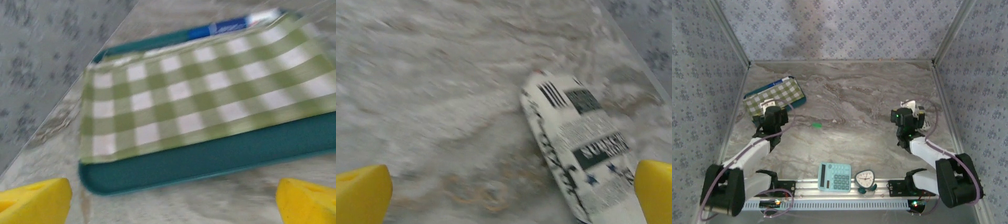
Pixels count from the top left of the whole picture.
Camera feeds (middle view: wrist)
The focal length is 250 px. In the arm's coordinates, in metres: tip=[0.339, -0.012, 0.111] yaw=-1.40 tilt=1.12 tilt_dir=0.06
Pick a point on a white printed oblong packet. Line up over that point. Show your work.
White printed oblong packet: at (579, 150)
Spot straight below the gripper: (483, 219)
Error right in the image ≈ 0.059 m
Error up in the image ≈ 0.036 m
Image right, in the arm's axes = (cos(yaw), sin(yaw)) = (cos(-1.40), sin(-1.40)) = (0.170, -0.985)
Image up, in the arm's axes = (-sin(yaw), cos(yaw)) = (0.985, 0.170)
Move = error right × image right + error up × image up = 0.059 × (0.170, -0.985) + 0.036 × (0.985, 0.170) = (0.045, -0.052) m
New position = tip + move = (0.339, -0.012) + (0.045, -0.052) = (0.384, -0.064) m
Distance to move = √(0.045² + (-0.052)²) = 0.069 m
Lined up to begin with (within 0.02 m)? 0.069 ≥ 0.02, so no
